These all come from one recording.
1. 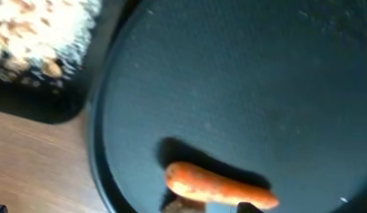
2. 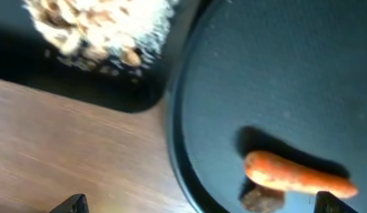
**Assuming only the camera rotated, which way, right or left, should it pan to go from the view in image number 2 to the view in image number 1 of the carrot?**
Right.

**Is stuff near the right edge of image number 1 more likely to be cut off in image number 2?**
Yes.

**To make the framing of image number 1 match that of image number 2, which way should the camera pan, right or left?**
Left.

